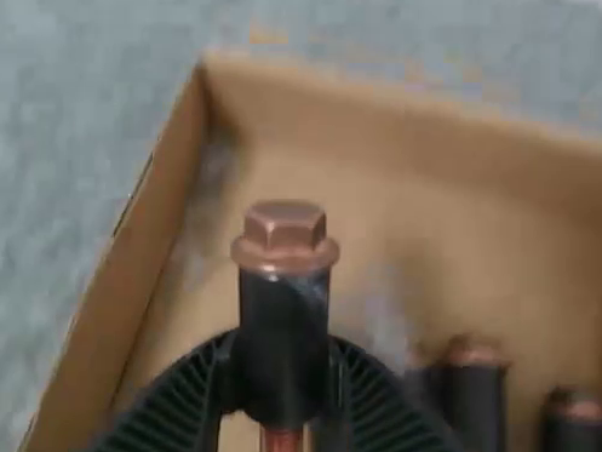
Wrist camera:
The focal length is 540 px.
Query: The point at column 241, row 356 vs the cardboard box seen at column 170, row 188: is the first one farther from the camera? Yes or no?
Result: No
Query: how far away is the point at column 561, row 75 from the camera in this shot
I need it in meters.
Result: Around 0.246 m
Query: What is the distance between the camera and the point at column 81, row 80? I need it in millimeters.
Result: Around 238 mm
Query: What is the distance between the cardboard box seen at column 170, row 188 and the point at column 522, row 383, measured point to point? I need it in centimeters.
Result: Around 14.2 cm
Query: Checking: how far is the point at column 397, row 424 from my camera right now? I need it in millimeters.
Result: Around 93 mm
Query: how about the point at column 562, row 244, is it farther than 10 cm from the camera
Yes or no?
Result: Yes
